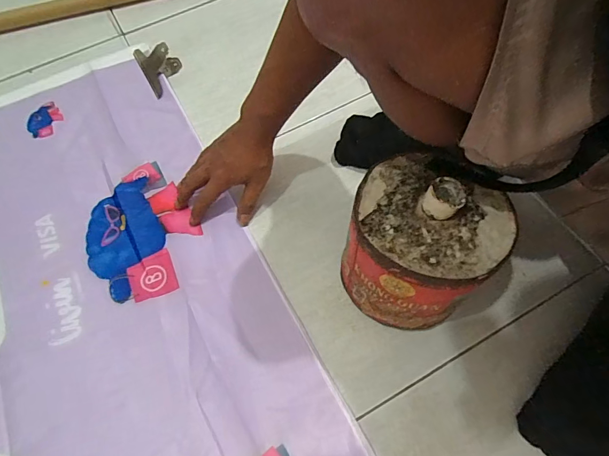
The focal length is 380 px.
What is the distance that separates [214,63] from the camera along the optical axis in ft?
2.218

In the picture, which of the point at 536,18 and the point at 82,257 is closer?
the point at 536,18

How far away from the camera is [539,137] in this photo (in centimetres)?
26.0

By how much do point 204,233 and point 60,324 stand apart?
207 millimetres

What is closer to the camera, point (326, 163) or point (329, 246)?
point (329, 246)

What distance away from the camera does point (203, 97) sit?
640mm

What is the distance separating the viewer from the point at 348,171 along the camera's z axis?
0.566 meters

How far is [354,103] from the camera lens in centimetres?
62.1

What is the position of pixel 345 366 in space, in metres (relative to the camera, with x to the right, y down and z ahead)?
(0.047, 0.160, 0.439)

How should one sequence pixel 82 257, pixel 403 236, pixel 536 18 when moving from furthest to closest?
pixel 82 257
pixel 403 236
pixel 536 18

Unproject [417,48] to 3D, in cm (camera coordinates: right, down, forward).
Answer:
(6.2, -9.9, 21.1)

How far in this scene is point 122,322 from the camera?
18.23 inches

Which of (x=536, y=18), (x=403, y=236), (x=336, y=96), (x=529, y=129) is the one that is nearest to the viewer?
(x=536, y=18)

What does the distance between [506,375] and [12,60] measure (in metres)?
0.962

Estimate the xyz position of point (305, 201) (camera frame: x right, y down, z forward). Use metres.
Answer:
(0.001, -0.039, 0.548)

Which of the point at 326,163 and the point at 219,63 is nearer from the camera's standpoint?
the point at 326,163

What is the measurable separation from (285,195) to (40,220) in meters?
0.348

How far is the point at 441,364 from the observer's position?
0.437 m

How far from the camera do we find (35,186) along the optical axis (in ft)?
1.833

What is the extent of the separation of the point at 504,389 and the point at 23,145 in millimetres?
758

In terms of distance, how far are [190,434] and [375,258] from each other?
0.277 meters

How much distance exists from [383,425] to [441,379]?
0.084 m

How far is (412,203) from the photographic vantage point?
0.361 metres
